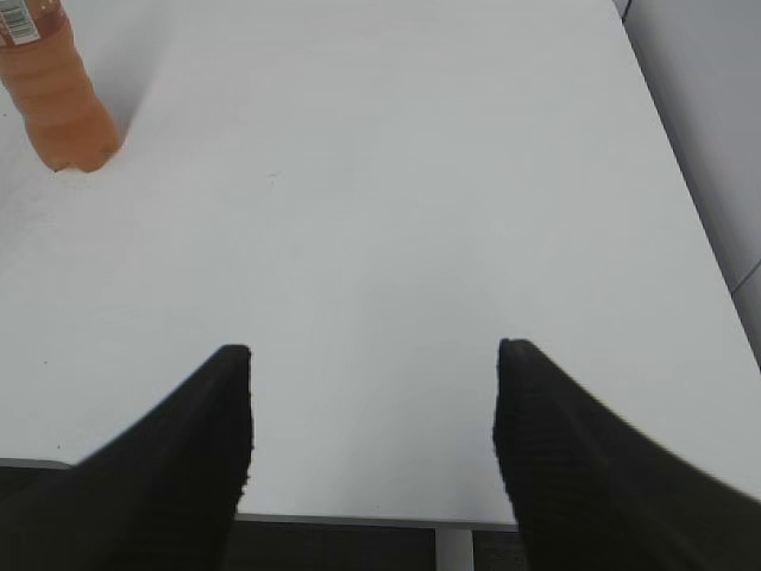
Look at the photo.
How far does the hand need to go straight ahead to be even with the bottle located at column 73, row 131 (centimetres)?
32.5 cm
Measure the sideways offset of the bottle from the jaws. Answer in centimetres.
21.0 cm to the left
